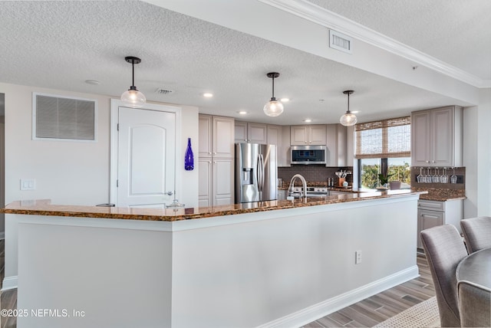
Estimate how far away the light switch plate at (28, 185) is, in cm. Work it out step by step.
Opposite edges: (20, 184), (35, 184)
Real size ~ 18.2 cm
Size in the image = 35 - 20 = 15 px
Focal length ~ 270 px
Depth = focal length * real size / size in the image = 270 * 18.2 / 15 = 327.6 cm
